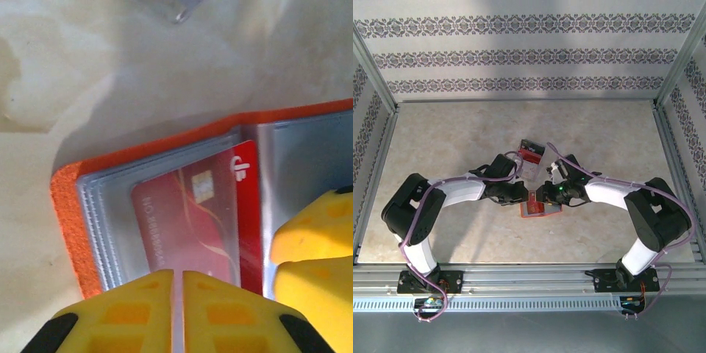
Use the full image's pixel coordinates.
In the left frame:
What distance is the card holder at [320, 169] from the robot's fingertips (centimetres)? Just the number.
8.4
